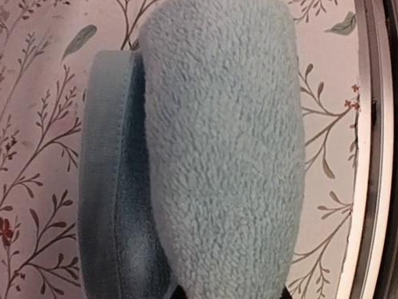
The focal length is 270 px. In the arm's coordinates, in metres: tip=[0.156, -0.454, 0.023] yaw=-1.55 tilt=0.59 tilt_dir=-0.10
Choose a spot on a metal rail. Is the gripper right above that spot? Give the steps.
Metal rail: at (389, 158)
Where the gripper would land: (227, 265)
Gap right in the image ~ 0.100 m
Gap up in the image ~ 0.050 m
Image right, in the arm's axes = (cos(yaw), sin(yaw)) = (cos(-1.55), sin(-1.55)) = (0.021, -1.000)
Image up, in the arm's axes = (-sin(yaw), cos(yaw)) = (1.000, 0.021)
Move = gap right * image right + gap up * image up = 0.100 * (0.021, -1.000) + 0.050 * (1.000, 0.021) = (0.052, -0.099) m
Target = tip + move = (0.156, -0.454) + (0.052, -0.099) = (0.208, -0.553) m
Length of the move = sqrt(0.052**2 + (-0.099)**2) = 0.112 m
Lined up (within 0.02 m)? 0.112 >= 0.02, so no
